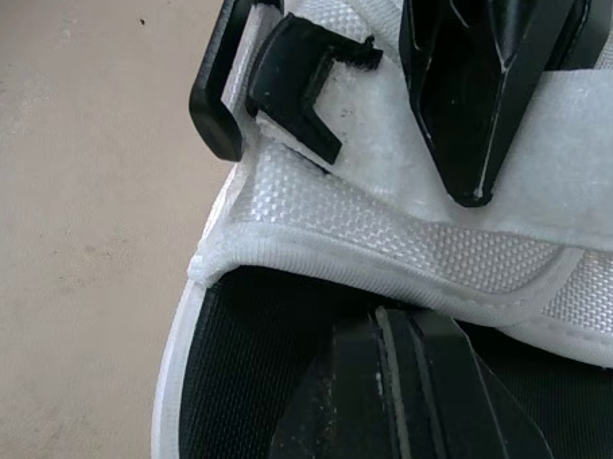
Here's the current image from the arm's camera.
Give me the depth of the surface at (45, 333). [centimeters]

11.0 centimeters.

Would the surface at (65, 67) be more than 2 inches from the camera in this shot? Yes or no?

Yes.

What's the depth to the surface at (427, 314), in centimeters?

8.1 centimeters.

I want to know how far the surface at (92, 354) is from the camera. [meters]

0.109 meters.

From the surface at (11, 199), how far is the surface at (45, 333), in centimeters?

3.2 centimeters.

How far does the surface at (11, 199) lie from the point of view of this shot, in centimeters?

12.1 centimeters.

